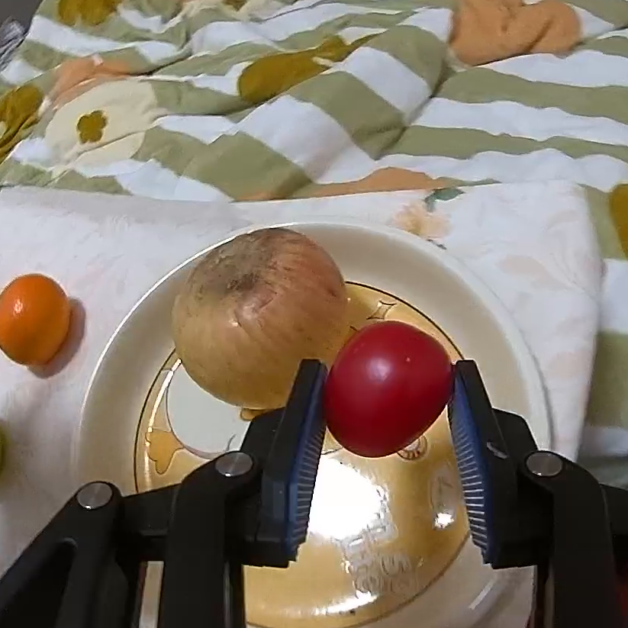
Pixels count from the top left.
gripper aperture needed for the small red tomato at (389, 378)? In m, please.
0.03m

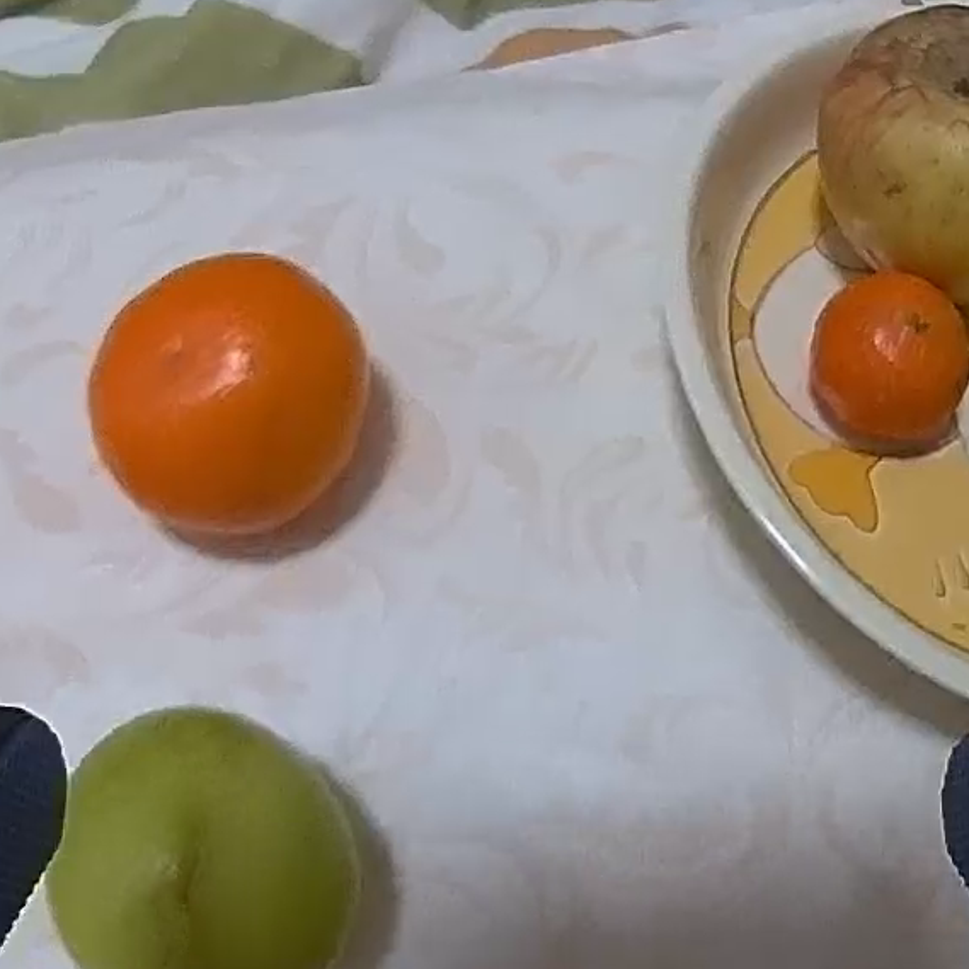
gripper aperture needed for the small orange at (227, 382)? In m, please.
0.06m

